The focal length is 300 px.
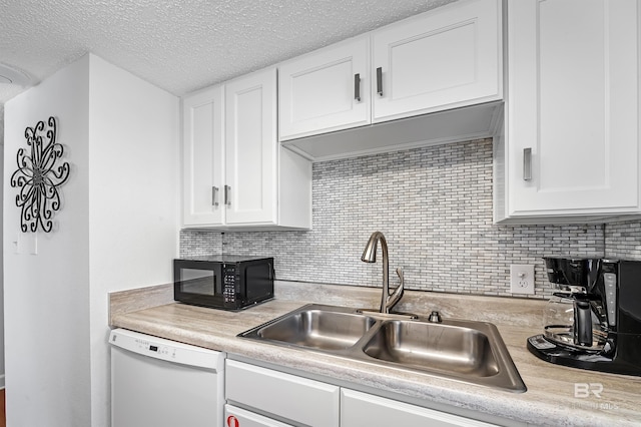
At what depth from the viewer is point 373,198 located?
1.62m

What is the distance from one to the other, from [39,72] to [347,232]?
6.08ft

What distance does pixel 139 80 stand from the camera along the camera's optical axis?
1.67 meters

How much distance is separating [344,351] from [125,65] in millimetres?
1744

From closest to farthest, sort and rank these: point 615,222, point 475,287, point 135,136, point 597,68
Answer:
point 597,68
point 615,222
point 475,287
point 135,136

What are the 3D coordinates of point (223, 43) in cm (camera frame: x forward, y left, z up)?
(137, 45, 78)

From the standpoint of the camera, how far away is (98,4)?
113cm

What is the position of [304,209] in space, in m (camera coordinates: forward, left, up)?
(1.73, 0.09, 0.02)

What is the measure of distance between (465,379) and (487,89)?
936 mm

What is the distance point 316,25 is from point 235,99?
1.96ft

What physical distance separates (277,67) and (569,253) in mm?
1557

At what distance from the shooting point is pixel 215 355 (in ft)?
3.70

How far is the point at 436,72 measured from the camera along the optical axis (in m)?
1.13

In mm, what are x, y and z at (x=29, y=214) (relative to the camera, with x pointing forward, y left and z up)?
(1681, 1648, -3)

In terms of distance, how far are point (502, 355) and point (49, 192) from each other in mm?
2189

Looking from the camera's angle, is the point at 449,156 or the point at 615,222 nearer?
the point at 615,222

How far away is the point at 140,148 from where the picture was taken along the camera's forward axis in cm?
167

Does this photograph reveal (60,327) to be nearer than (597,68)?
No

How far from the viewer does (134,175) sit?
163 cm

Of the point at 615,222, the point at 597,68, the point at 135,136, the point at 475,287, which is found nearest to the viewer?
the point at 597,68

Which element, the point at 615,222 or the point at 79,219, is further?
the point at 79,219

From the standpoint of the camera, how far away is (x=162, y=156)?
1.80m

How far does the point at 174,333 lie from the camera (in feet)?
4.14
